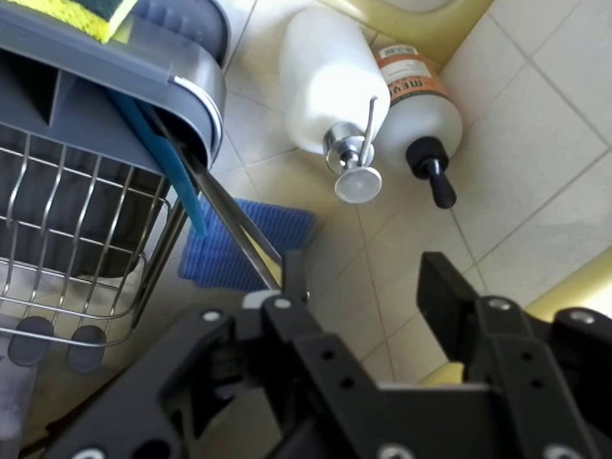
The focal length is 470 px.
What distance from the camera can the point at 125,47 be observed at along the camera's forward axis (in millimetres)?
294

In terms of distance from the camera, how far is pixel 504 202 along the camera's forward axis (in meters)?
0.331

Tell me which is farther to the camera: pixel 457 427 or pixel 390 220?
pixel 390 220

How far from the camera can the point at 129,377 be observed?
9.3 cm

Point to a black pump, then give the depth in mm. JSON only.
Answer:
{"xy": [427, 157], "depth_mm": 337}

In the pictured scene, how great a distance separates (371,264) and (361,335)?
0.228 ft

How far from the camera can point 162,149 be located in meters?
0.310

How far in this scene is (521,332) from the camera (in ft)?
0.373

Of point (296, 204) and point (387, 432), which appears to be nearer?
point (387, 432)

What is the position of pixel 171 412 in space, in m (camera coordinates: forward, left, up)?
(0.089, 0.026, -0.035)

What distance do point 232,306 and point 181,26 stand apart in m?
0.423

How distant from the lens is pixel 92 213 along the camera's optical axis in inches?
18.57

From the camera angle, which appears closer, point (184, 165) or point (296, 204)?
point (184, 165)

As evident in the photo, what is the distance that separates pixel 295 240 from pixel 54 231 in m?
0.275

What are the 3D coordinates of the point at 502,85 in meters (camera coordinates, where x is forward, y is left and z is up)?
(0.367, -0.148, 0.109)

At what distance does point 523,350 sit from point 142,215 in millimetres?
443

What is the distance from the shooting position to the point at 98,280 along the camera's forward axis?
56.1 cm

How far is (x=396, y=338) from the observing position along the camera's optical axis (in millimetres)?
397
